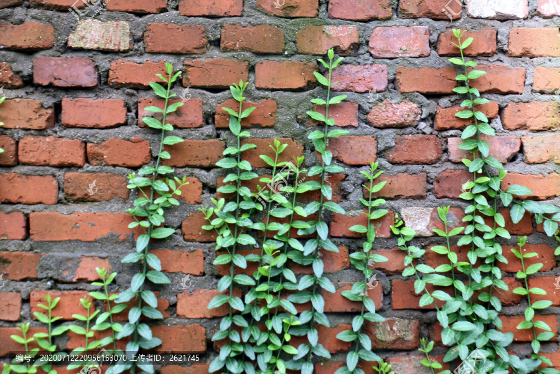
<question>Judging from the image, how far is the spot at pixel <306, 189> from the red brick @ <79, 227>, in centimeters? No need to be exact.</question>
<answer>Roughly 41 cm.</answer>
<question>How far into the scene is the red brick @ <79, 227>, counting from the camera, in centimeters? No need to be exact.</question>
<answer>Roughly 69 cm.</answer>
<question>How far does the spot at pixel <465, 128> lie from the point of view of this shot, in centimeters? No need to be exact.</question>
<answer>Roughly 72 cm.</answer>
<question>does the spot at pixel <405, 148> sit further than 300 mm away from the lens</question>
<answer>Yep.</answer>
